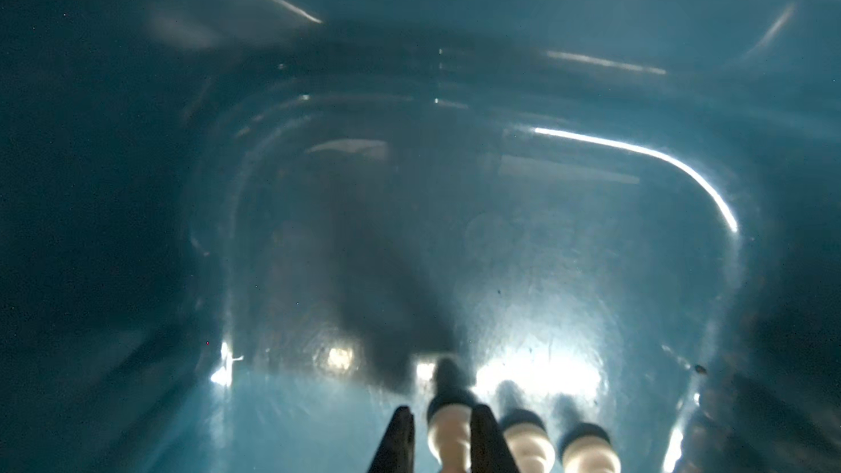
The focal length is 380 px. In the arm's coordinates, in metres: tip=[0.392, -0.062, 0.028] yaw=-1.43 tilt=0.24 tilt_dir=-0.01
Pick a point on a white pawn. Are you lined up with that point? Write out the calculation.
White pawn: at (449, 443)
Going straight down, the gripper lands at: (438, 404)
Offset right in the image ≈ 0.002 m
Offset up in the image ≈ -0.005 m
Image right, in the arm's axes = (cos(yaw), sin(yaw)) = (cos(-1.43), sin(-1.43)) = (0.140, -0.990)
Image up, in the arm's axes = (-sin(yaw), cos(yaw)) = (0.990, 0.140)
Move = offset right × image right + offset up × image up = 0.002 × (0.140, -0.990) + (-0.005) × (0.990, 0.140) = (-0.005, -0.003) m
Target = tip + move = (0.392, -0.062) + (-0.005, -0.003) = (0.387, -0.065) m
Distance to move = √((-0.005)² + (-0.003)²) = 0.006 m
Lined up (within 0.02 m)? 0.006 < 0.02, so yes
